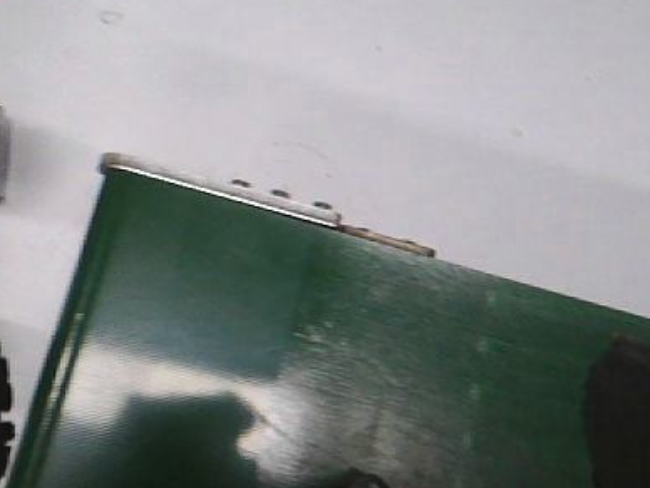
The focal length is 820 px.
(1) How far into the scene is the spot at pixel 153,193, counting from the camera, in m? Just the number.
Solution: 0.260
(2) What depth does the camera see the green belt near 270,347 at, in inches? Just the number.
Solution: 10.1
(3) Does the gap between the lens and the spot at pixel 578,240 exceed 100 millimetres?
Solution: Yes
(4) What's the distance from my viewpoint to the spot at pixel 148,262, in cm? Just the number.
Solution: 25.7
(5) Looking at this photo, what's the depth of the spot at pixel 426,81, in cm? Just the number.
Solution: 35.8
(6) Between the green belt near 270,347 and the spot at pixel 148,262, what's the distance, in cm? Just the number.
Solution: 4.7
